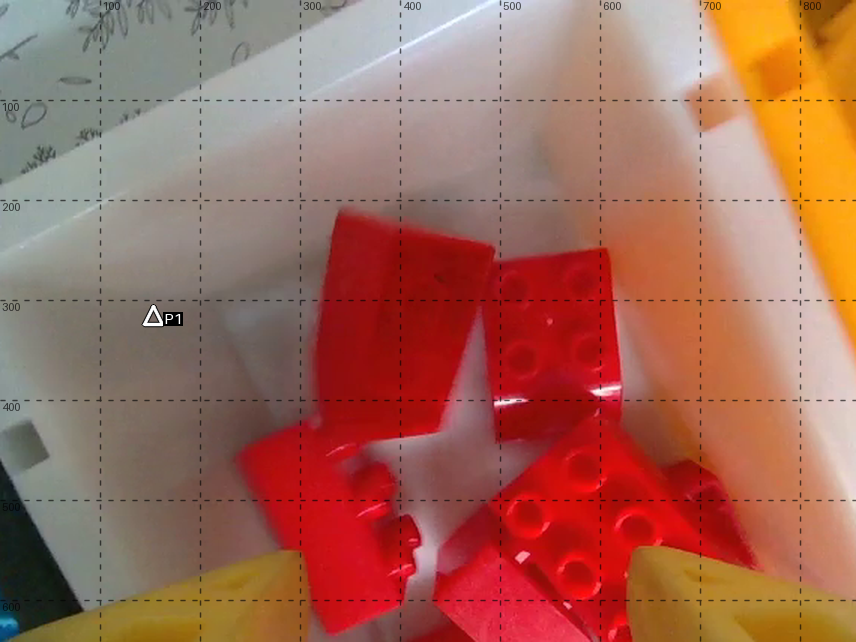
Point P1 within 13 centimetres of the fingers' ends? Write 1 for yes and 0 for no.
1
